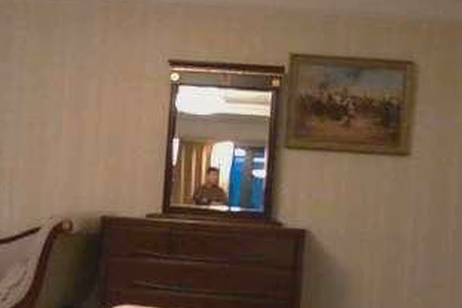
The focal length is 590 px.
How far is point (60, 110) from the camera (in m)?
3.666
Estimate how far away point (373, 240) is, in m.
3.669
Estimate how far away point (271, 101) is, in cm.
364.0
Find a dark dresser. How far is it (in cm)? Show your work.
Pixel: (238, 271)
Endpoints: (101, 258), (301, 276)
Span in pixels = √((301 - 101)² + (276 - 258)²) = 201 px
Real span ≈ 110.4 cm
Distance = focal length × real span / span in pixels = 590 × 110.4 / 201 = 324.1 cm
